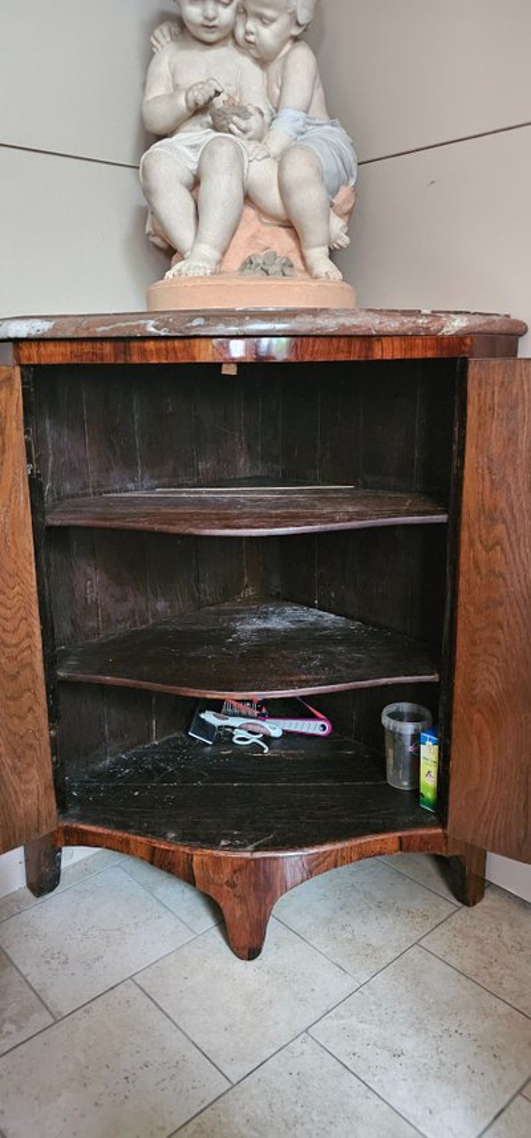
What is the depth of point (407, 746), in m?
1.614
